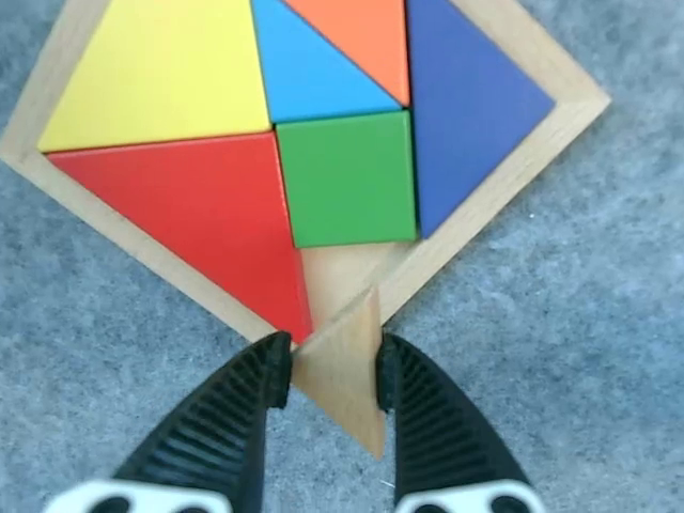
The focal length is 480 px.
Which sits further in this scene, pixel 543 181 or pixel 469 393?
pixel 469 393

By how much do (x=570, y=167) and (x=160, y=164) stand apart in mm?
116

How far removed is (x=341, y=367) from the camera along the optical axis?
119 millimetres

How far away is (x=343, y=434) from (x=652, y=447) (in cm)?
10.6

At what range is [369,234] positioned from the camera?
0.14m

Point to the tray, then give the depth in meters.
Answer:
[492, 192], 0.131 meters

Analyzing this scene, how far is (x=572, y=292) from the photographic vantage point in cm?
14.6

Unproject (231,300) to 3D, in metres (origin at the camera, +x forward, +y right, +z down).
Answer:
(0.156, -0.040, 0.014)

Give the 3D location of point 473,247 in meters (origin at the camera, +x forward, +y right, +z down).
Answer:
(0.146, 0.036, -0.003)

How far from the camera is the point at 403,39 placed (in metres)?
0.12

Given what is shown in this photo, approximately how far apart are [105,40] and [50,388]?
0.14 meters

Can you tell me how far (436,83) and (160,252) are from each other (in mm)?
97

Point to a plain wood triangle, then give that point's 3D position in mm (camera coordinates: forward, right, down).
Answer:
[344,384], at (120, -3, 32)

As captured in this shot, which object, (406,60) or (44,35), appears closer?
(406,60)

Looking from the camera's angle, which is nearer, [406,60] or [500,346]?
[406,60]

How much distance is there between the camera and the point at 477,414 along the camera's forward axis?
0.311 ft

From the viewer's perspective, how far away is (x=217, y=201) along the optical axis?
0.14m

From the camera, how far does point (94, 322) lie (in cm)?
17.9

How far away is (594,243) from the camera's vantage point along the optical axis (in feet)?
0.46
